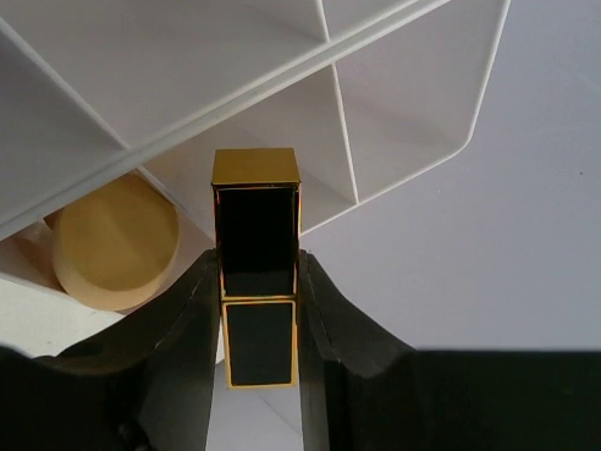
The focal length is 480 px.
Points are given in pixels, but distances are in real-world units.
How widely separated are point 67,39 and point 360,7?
8.3cm

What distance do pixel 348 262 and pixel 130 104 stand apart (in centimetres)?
34.3

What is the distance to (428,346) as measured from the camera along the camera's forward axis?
41.8 cm

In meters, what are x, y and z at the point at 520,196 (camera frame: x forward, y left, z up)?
(0.337, -0.153, 0.021)

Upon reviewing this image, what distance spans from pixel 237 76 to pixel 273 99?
52mm

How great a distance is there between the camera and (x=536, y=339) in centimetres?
35.9

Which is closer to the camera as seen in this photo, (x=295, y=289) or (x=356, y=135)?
(x=295, y=289)

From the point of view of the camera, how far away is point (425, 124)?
0.646ft

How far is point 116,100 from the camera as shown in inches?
4.65

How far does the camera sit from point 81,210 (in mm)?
142

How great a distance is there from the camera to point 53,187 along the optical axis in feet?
0.371

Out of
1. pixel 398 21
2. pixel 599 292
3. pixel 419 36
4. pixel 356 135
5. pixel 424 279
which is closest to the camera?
pixel 398 21

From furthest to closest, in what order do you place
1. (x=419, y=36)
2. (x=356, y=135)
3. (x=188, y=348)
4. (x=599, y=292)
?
(x=599, y=292) → (x=356, y=135) → (x=419, y=36) → (x=188, y=348)

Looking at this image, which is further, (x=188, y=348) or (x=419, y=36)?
(x=419, y=36)

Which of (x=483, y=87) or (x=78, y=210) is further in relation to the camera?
(x=483, y=87)

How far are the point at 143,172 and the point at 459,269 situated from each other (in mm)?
310

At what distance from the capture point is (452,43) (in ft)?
0.494

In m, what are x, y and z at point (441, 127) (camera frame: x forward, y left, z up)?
(0.195, -0.057, 0.040)

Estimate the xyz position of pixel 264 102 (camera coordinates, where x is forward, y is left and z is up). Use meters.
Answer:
(0.173, 0.013, 0.045)

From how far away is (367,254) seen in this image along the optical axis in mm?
429

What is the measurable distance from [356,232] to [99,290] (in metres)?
0.305

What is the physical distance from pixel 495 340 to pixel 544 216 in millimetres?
107

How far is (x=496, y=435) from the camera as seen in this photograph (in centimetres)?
3.2
